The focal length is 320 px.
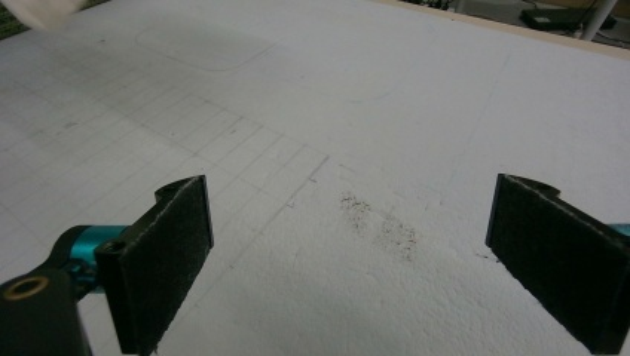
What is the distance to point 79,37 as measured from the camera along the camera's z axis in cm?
34.4

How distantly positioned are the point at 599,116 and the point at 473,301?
0.20 meters

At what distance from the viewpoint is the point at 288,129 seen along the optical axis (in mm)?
237

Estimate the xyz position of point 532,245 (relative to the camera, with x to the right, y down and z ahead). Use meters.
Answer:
(0.053, 0.017, 0.078)

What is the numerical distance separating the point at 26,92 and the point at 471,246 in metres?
0.36

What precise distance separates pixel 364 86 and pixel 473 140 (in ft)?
0.32

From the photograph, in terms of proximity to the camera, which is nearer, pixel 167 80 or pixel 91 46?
pixel 167 80

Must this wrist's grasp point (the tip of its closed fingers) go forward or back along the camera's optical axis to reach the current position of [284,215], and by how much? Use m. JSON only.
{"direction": "forward", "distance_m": 0.074}

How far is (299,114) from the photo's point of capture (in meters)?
0.25

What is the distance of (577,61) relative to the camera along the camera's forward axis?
29.7cm

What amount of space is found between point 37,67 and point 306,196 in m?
0.30

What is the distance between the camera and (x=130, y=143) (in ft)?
0.75

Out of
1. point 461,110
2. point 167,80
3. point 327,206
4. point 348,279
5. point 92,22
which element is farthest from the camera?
point 92,22

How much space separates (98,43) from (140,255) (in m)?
0.36

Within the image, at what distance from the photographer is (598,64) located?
29.3 cm

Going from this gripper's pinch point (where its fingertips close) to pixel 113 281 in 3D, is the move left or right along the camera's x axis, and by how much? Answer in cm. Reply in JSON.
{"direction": "left", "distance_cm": 4.6}

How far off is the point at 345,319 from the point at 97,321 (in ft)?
0.37

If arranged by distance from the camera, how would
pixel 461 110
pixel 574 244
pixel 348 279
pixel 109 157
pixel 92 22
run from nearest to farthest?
pixel 574 244
pixel 348 279
pixel 109 157
pixel 461 110
pixel 92 22

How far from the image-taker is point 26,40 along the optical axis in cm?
34.1

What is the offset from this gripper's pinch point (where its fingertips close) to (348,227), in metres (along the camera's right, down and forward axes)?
(0.010, 0.021, 0.068)

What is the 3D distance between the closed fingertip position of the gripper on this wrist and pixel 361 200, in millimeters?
83

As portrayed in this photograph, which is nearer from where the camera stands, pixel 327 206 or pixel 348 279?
pixel 348 279

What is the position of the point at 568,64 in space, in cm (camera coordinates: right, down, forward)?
(23.2, -10.4, 29.3)

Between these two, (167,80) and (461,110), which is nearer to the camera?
(461,110)

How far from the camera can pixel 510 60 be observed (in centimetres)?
30.0

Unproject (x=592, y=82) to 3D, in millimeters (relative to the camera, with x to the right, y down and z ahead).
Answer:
(236, -81, 273)

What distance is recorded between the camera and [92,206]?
19.1 centimetres
